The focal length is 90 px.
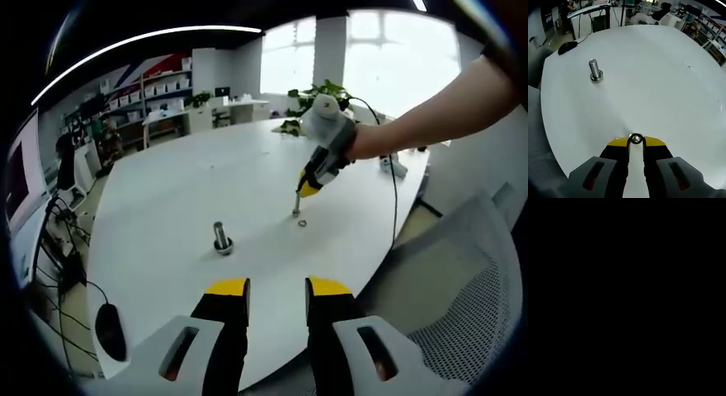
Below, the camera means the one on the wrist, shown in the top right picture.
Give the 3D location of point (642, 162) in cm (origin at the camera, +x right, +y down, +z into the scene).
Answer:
(3.1, 13.9, 15.3)

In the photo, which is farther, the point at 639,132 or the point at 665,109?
the point at 665,109

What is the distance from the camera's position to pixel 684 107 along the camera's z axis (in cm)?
21.3

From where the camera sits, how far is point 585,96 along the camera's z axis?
21.1 cm

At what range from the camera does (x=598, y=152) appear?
0.157m

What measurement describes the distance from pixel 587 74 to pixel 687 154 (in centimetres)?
37.0

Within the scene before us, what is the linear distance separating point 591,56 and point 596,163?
1.081ft

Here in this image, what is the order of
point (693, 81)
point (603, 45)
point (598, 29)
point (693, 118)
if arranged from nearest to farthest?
point (693, 118)
point (693, 81)
point (603, 45)
point (598, 29)

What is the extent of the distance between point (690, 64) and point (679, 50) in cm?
10.6

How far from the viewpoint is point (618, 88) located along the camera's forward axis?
227mm

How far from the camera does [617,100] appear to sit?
0.212m

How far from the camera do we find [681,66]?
11.40 inches

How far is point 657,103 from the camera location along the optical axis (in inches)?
8.43

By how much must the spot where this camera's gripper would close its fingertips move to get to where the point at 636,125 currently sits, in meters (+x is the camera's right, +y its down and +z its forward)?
(0.002, 0.005, 0.062)

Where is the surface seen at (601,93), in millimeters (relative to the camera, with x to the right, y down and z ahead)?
(-66, -14, 217)

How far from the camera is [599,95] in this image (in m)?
0.215

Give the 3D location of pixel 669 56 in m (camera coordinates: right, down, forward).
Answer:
(0.182, -0.186, 0.313)

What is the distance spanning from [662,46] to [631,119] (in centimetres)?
37.1

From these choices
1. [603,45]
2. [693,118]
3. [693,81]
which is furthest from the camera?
[603,45]

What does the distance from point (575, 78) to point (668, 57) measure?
14.09 inches

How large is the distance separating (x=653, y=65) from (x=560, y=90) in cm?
32.3

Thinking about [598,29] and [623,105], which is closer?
[623,105]

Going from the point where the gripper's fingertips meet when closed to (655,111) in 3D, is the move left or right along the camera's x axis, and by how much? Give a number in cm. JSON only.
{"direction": "right", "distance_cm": 5.1}

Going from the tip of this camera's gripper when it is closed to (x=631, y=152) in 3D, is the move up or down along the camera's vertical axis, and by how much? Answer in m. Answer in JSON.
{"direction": "down", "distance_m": 0.060}

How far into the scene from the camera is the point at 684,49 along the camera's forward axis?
37.3 cm

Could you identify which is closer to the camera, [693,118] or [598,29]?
[693,118]

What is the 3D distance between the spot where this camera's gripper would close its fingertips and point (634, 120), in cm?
6.7
